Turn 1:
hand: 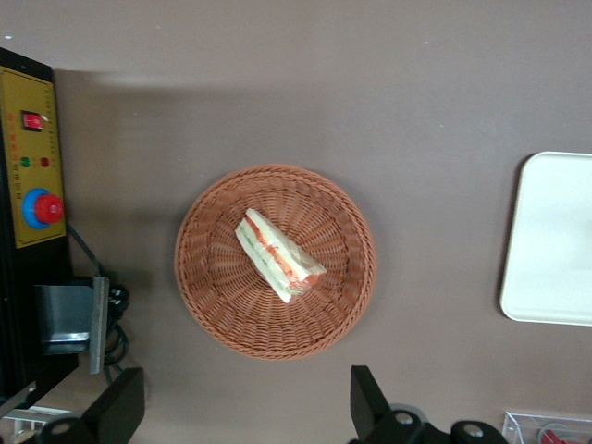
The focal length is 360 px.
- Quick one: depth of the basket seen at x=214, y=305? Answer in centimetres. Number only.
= 56.3
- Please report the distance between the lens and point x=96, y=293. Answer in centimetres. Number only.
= 49.6
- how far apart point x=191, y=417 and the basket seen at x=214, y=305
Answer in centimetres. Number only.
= 23.0
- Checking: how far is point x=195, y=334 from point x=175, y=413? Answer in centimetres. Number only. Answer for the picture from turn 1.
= 15.5
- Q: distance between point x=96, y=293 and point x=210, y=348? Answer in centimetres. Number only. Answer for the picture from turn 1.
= 20.6
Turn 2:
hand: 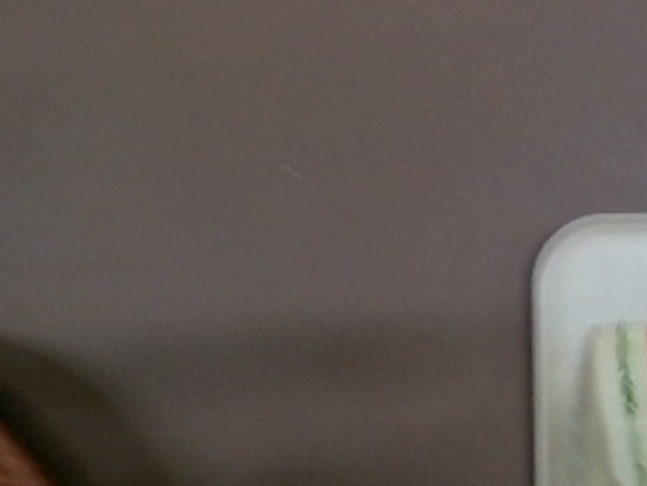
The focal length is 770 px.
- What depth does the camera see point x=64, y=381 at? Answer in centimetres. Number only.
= 43.3
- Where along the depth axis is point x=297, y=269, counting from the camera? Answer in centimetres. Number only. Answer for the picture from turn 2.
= 40.6
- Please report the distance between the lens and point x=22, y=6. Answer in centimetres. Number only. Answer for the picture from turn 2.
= 44.3
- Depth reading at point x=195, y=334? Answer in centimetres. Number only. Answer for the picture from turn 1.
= 60.5
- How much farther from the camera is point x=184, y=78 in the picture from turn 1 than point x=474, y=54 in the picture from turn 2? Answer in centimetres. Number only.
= 15.5
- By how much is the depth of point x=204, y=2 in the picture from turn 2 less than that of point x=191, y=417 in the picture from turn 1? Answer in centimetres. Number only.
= 20.8
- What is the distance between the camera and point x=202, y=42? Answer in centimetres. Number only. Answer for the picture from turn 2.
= 42.1
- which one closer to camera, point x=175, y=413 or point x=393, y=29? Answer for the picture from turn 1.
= point x=393, y=29
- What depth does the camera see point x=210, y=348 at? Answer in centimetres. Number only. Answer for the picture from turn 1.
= 60.8
